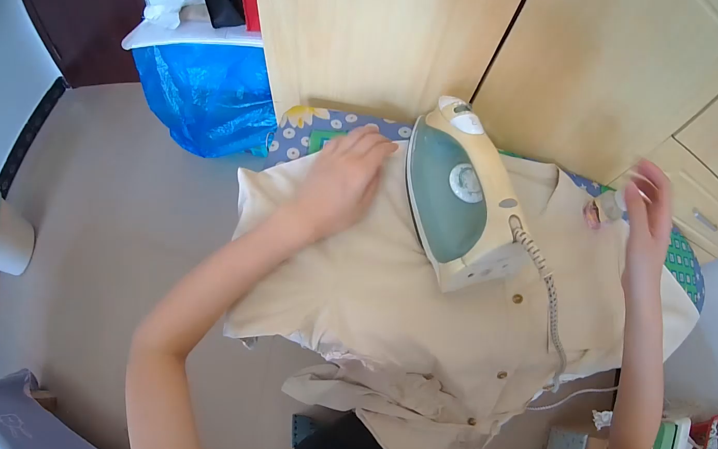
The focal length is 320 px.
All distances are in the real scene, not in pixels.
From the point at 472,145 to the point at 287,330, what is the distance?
0.26m

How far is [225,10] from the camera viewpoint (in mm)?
519

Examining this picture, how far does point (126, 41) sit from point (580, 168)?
1.06 m

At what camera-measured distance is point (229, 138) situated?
783 millimetres

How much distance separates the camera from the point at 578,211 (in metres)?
0.40

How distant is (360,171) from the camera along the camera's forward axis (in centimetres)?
32.0

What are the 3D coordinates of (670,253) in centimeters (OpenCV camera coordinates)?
(60.3, 3.9, 39.3)

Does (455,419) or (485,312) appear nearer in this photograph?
(485,312)

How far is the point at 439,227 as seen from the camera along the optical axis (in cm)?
33.2

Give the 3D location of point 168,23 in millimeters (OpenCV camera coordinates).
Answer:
(-458, -487, 547)

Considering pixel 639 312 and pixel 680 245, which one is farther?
pixel 680 245

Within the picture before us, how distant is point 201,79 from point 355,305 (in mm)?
687

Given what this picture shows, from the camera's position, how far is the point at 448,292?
0.34 meters

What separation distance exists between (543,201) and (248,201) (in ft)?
1.31

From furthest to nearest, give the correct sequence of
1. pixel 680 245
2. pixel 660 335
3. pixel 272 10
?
pixel 680 245
pixel 272 10
pixel 660 335

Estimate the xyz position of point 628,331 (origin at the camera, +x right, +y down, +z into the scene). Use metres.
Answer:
(0.273, 0.103, 0.223)

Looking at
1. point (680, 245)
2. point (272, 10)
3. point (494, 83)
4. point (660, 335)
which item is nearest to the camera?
point (660, 335)

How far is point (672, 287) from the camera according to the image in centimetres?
37.3

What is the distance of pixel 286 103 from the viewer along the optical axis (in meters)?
0.48

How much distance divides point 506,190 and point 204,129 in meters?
0.77

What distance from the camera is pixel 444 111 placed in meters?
0.33

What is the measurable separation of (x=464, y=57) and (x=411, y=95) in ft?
0.33
